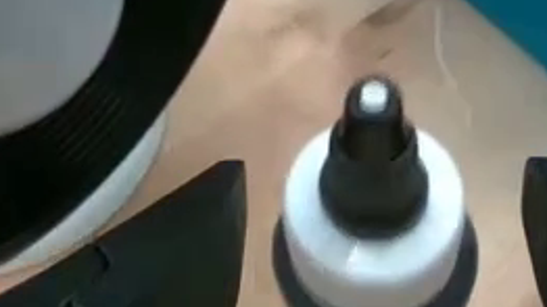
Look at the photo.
**If the robot grabbed at the view's centre and missed the black cap at column 372, row 176, on which side of the black cap at column 372, row 176 did that attempt land, right or left?
a) left
b) right**
a)

**Trimming one side off the image so that the black cap at column 372, row 176 stays in, which side goes, the left or right?
a) left
b) right**
a)

